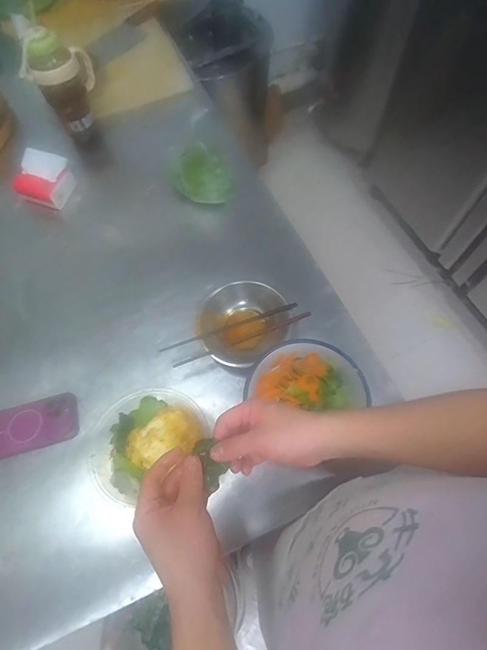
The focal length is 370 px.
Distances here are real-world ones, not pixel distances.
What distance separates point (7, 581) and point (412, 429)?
23.21 inches

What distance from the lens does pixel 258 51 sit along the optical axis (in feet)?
4.41

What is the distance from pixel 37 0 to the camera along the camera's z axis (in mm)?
1121

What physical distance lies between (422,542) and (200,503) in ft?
0.63

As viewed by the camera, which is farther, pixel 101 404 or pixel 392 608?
pixel 101 404

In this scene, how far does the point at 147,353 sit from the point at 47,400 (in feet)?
0.60

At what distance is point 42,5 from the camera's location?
1130 millimetres

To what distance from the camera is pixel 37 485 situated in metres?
0.57

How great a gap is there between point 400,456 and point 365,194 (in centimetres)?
172.7

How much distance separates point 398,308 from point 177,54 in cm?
130.2

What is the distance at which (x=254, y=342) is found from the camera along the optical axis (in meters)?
0.66

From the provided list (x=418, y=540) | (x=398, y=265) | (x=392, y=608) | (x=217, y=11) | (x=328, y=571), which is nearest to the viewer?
(x=392, y=608)

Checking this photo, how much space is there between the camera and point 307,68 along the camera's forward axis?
75.26 inches

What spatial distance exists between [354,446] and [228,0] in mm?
1479

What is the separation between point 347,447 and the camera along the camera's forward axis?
0.37 m

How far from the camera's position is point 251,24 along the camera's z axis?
1.29 meters

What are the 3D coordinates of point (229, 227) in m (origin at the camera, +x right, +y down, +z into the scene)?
(-0.032, -0.217, 0.819)

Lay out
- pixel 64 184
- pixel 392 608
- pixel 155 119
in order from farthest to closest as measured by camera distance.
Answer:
1. pixel 155 119
2. pixel 64 184
3. pixel 392 608

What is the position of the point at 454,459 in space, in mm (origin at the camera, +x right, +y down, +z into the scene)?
(201, 128, 350)

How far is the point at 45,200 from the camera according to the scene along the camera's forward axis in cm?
80.5

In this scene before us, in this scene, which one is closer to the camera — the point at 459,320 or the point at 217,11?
the point at 217,11

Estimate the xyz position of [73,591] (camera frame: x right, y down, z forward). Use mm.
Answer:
(-238, 373, 516)

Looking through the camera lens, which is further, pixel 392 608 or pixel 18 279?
pixel 18 279
